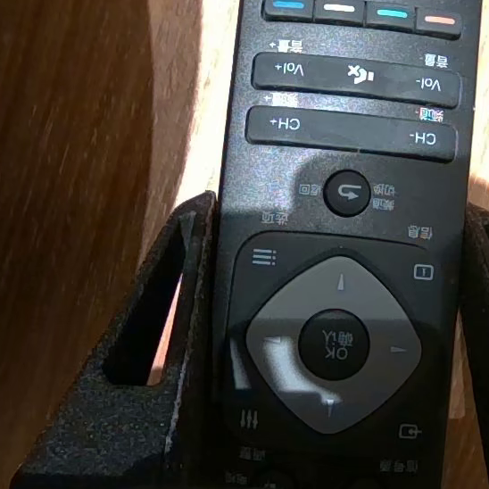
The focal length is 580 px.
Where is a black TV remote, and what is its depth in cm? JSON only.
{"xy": [344, 178], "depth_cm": 9.0}
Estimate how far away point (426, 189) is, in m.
0.090
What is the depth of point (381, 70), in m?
0.092
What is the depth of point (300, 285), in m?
0.087
